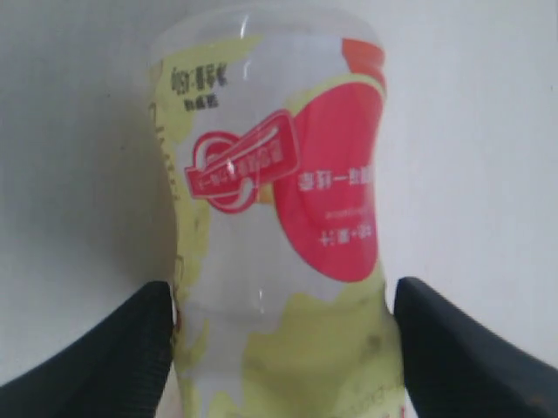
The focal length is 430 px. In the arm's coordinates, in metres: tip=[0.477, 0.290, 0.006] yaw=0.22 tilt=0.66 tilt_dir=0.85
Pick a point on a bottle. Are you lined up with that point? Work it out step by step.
Bottle: at (279, 210)
Where the gripper would land if it went straight down: (282, 312)
Gap right in the image ≈ -0.015 m
Gap up in the image ≈ 0.029 m
Image right, in the arm's axes = (cos(yaw), sin(yaw)) = (cos(0.22), sin(0.22)) = (0.976, 0.218)
Image up, in the arm's axes = (-sin(yaw), cos(yaw)) = (-0.218, 0.976)
Move = gap right × image right + gap up × image up = -0.015 × (0.976, 0.218) + 0.029 × (-0.218, 0.976) = (-0.021, 0.025) m
Goal = tip + move = (0.477, 0.290) + (-0.021, 0.025) = (0.456, 0.315) m
Length of the move = √((-0.021)² + 0.025²) = 0.033 m
Lined up (within 0.02 m)? 0.033 ≥ 0.02, so no
